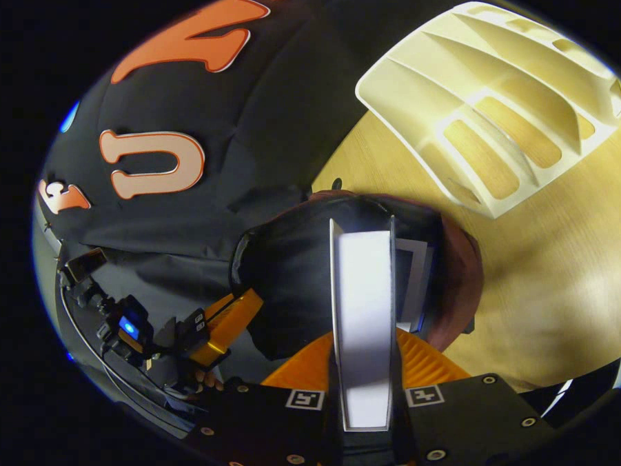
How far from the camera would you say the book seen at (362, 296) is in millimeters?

Judging by eye, the book seen at (362, 296) is 104 mm from the camera.

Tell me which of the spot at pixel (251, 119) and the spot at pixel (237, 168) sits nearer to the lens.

Of the spot at pixel (251, 119) and the spot at pixel (237, 168), the lower depth value goes to the spot at pixel (251, 119).

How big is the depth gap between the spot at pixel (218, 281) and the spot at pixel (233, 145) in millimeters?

From the camera, the spot at pixel (218, 281) is more distant than the spot at pixel (233, 145) by 290 mm.

